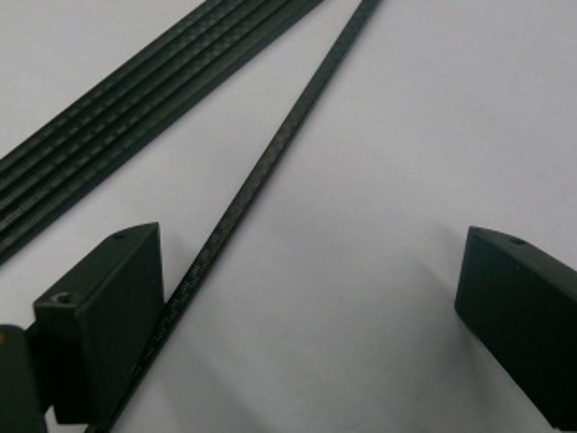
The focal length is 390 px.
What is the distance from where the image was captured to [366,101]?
0.434ft

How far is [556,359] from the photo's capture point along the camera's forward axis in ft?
0.216

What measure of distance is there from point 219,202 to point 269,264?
0.078 ft

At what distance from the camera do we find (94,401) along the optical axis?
61mm

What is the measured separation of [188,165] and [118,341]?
6.4 cm

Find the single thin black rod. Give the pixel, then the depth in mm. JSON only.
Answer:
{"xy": [287, 143], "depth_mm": 124}

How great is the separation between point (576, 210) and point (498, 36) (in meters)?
0.071

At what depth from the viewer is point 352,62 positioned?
5.49 inches

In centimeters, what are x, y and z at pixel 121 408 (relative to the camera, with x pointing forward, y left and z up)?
(9.3, 4.0, -4.6)

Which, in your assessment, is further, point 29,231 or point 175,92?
point 175,92

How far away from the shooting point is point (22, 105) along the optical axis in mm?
126

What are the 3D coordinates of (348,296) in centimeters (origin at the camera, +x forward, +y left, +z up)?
(10.6, -1.6, -2.1)

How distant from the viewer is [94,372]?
0.200 ft

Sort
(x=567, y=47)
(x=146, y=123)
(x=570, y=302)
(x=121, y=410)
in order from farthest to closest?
(x=567, y=47)
(x=146, y=123)
(x=121, y=410)
(x=570, y=302)

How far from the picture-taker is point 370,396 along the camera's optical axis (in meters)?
0.096

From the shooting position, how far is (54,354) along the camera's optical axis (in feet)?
0.195

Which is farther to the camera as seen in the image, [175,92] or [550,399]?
[175,92]
